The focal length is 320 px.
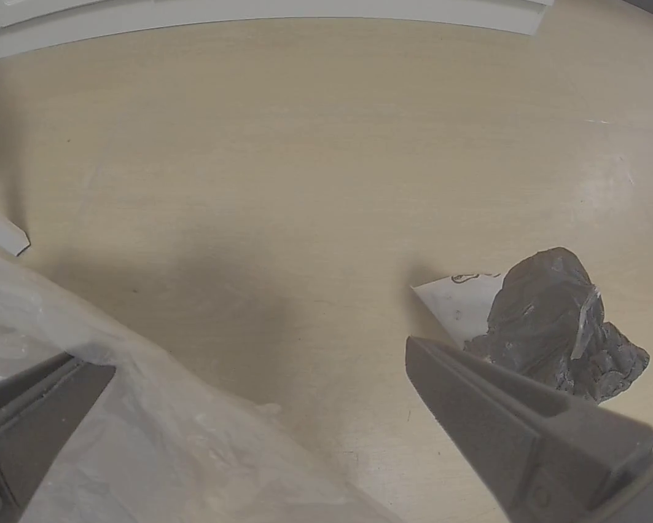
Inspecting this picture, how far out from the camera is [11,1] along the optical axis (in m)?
0.297

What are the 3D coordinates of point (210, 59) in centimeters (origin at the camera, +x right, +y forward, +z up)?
(-18.2, 42.9, 32.9)

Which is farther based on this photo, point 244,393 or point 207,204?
point 207,204

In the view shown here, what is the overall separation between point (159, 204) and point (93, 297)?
0.416 feet

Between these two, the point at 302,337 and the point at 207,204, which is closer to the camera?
the point at 302,337

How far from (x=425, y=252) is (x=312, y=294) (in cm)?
12.4

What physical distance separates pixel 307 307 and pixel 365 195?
5.47 inches

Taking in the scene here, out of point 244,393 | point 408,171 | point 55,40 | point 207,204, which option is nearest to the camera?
point 244,393

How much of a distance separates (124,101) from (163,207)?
0.228 metres

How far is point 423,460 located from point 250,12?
70.0 centimetres

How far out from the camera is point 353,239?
0.332 meters

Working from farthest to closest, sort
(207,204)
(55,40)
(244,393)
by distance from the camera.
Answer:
1. (55,40)
2. (207,204)
3. (244,393)

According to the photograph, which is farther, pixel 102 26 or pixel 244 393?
pixel 102 26

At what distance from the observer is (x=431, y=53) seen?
18.64 inches

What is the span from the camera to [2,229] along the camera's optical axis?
239mm

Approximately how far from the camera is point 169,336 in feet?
0.909

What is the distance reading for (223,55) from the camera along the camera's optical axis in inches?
17.13

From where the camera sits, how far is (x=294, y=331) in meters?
0.293

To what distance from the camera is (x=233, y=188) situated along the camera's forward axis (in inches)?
13.44

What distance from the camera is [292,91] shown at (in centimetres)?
40.9

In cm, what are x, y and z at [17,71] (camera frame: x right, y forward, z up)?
(-66.3, 39.7, 38.4)

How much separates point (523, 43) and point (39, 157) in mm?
913

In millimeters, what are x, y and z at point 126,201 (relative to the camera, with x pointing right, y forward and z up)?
(-233, 321, 63)
